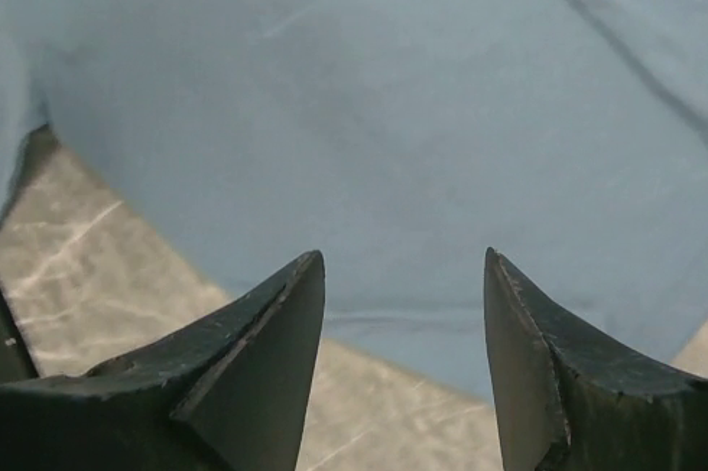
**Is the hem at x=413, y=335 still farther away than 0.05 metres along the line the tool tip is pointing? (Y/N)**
Y

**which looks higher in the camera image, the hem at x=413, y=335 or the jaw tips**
the jaw tips

